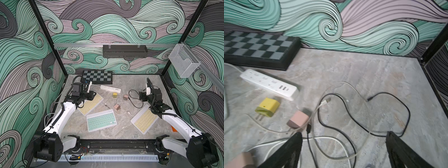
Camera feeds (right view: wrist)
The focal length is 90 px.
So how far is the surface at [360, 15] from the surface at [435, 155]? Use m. 0.495 m
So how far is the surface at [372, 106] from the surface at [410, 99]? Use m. 0.142 m
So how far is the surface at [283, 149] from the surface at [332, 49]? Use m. 0.495 m
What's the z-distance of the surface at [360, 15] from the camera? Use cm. 38.8 cm
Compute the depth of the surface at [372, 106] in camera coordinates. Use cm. 30.6 cm
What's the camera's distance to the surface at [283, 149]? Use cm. 7.6 cm
